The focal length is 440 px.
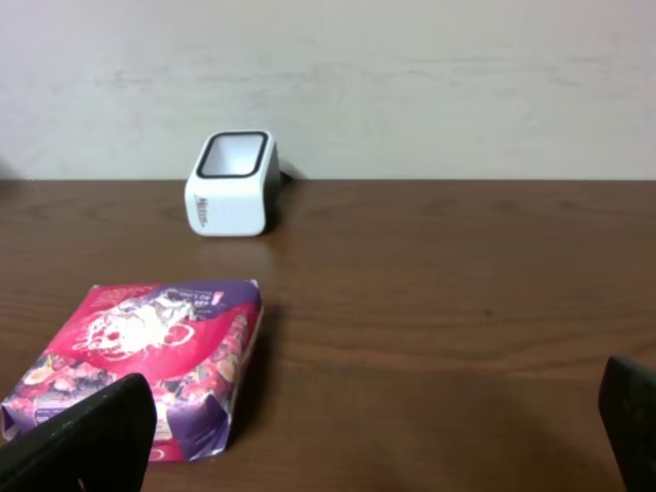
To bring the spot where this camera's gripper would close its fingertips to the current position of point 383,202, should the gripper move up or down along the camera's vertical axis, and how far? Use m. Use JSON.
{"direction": "up", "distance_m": 0.088}

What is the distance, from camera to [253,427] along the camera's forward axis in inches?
11.47

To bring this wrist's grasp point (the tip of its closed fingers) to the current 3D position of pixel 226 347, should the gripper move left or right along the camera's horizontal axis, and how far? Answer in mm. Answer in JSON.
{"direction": "left", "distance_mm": 70}

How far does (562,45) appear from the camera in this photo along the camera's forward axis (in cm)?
47.6

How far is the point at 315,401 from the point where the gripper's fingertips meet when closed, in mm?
220

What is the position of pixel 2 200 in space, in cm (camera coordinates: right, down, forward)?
(-45.9, -6.5, 66.4)

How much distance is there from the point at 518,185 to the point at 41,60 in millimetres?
646

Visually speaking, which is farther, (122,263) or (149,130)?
(149,130)

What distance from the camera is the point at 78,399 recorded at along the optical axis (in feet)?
0.83

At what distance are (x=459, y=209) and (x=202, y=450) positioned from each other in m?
0.37

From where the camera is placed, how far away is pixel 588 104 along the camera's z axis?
1.649 ft

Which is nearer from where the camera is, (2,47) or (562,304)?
(562,304)

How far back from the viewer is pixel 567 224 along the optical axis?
18.23 inches

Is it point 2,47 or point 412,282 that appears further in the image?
point 2,47

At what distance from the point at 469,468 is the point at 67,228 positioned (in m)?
0.53

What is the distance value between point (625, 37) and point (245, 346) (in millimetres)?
512

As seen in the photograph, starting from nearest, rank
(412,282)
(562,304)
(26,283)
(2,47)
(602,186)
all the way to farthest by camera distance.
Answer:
(562,304) < (412,282) < (26,283) < (602,186) < (2,47)

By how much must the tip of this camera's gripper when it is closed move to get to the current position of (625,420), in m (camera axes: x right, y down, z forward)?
(0.051, 0.001, -0.011)

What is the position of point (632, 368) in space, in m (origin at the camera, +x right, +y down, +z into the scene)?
(0.061, 0.024, 0.083)

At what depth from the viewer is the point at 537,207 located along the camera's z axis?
0.50 m

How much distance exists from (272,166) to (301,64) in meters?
0.14

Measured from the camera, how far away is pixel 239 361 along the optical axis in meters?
0.28

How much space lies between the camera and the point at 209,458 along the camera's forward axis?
27.5 cm

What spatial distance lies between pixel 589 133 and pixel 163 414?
0.55 m

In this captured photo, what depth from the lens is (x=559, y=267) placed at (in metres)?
0.40

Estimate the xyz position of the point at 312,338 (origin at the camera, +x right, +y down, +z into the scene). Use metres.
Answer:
(-0.011, 0.073, 0.355)

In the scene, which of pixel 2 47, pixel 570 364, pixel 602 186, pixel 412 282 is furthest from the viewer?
pixel 2 47
